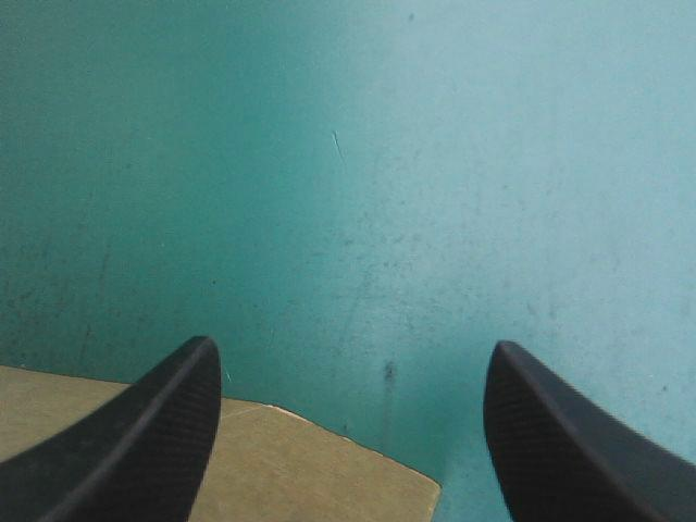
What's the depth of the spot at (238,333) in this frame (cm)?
32.0
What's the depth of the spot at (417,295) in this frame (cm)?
29.9
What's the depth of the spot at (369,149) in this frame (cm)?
32.5
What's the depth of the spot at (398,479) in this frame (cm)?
26.9
